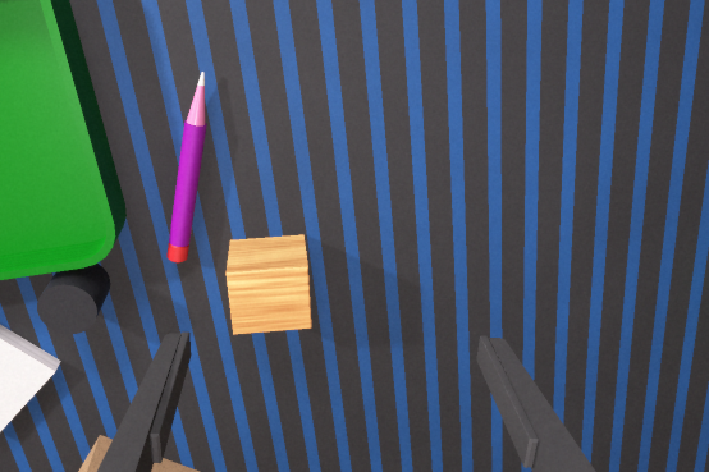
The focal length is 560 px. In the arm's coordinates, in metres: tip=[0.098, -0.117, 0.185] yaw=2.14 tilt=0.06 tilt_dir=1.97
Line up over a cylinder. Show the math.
Cylinder: at (73, 299)
Spot straight below the gripper: (301, 155)
Offset right in the picture ≈ -0.109 m
Offset up in the picture ≈ -0.063 m
Picture right, in the arm's axes = (cos(yaw), sin(yaw)) = (cos(2.14), sin(2.14)) = (-0.539, 0.842)
Picture up, in the arm's axes = (-sin(yaw), cos(yaw)) = (-0.842, -0.539)
Move = offset right × picture right + offset up × picture up = -0.109 × (-0.539, 0.842) + (-0.063) × (-0.842, -0.539) = (0.112, -0.058) m
Goal = tip + move = (0.098, -0.117) + (0.112, -0.058) = (0.210, -0.175) m
Distance to move = √(0.112² + (-0.058)²) = 0.126 m
Lined up before the move (within 0.02 m)? 0.126 ≥ 0.02, so no
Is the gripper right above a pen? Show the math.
Pen: at (188, 177)
Spot straight below the gripper: (301, 155)
Offset right in the picture ≈ -0.053 m
Offset up in the picture ≈ -0.007 m
Picture right, in the arm's axes = (cos(yaw), sin(yaw)) = (cos(2.14), sin(2.14)) = (-0.539, 0.842)
Picture up, in the arm's axes = (-sin(yaw), cos(yaw)) = (-0.842, -0.539)
Move = offset right × picture right + offset up × picture up = -0.053 × (-0.539, 0.842) + (-0.007) × (-0.842, -0.539) = (0.034, -0.041) m
Goal = tip + move = (0.098, -0.117) + (0.034, -0.041) = (0.132, -0.158) m
Distance to move = √(0.034² + (-0.041)²) = 0.053 m
Lined up (within 0.02 m)? 0.053 ≥ 0.02, so no
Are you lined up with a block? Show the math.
Block: at (269, 284)
Spot straight below the gripper: (301, 155)
Offset right in the picture ≈ -0.016 m
Offset up in the picture ≈ -0.051 m
Picture right, in the arm's axes = (cos(yaw), sin(yaw)) = (cos(2.14), sin(2.14)) = (-0.539, 0.842)
Picture up, in the arm's axes = (-sin(yaw), cos(yaw)) = (-0.842, -0.539)
Move = offset right × picture right + offset up × picture up = -0.016 × (-0.539, 0.842) + (-0.051) × (-0.842, -0.539) = (0.052, 0.014) m
Goal = tip + move = (0.098, -0.117) + (0.052, 0.014) = (0.150, -0.103) m
Distance to move = √(0.052² + 0.014²) = 0.054 m
Lined up (within 0.02 m)? 0.054 ≥ 0.02, so no
